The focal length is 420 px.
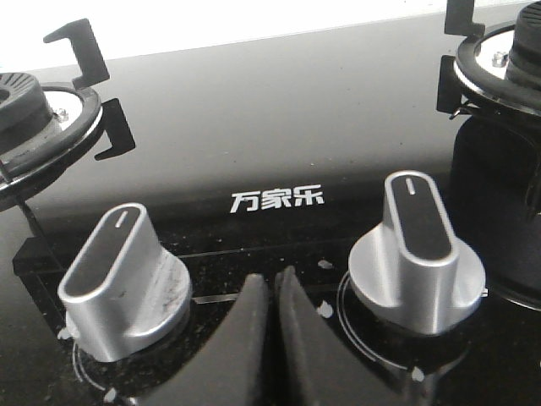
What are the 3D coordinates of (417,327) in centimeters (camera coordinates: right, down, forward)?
(4.3, 4.2, 12.3)

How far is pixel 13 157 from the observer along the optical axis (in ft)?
0.882

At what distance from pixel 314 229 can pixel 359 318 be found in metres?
0.052

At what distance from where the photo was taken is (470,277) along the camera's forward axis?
132mm

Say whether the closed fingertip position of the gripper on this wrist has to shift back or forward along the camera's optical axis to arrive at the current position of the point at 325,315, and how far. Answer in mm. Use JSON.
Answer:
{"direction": "forward", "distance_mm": 35}

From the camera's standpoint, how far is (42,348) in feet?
0.518

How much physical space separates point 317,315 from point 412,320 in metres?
0.047

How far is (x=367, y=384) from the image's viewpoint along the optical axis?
6.6 cm

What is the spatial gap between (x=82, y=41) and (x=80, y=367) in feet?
0.890

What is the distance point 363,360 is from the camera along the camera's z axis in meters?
0.137

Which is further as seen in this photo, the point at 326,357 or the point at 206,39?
the point at 206,39

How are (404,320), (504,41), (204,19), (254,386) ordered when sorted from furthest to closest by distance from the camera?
(204,19), (504,41), (404,320), (254,386)

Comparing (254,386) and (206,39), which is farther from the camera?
(206,39)

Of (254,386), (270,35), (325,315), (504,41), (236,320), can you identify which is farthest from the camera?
(270,35)

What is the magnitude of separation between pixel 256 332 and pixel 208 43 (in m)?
0.500

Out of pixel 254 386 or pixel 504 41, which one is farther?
pixel 504 41

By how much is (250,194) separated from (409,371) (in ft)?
0.383

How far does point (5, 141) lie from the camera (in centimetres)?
27.4

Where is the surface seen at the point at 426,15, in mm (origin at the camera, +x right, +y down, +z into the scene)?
(169, -185, 456)

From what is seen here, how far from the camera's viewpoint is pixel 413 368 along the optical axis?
133mm

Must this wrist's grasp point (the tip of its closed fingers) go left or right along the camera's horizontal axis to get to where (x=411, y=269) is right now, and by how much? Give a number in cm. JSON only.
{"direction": "right", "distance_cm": 3.9}

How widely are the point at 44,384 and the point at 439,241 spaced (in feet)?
0.457

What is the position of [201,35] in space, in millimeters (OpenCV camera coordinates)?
(-88, -190, 528)

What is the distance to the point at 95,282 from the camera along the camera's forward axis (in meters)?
0.119

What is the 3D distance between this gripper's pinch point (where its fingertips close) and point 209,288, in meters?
0.060

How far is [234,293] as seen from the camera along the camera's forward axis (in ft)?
0.546

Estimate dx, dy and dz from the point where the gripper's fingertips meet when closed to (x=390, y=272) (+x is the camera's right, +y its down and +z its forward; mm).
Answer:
(36, -7, 9)
